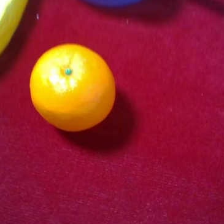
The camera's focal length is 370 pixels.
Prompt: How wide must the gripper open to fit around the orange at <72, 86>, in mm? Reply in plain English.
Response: To fit around the orange at <72, 86>, the fingers should spread 78 mm.

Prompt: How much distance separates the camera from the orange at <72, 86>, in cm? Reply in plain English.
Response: Seen from the camera, the orange at <72, 86> lies at a depth of 30.5 cm.

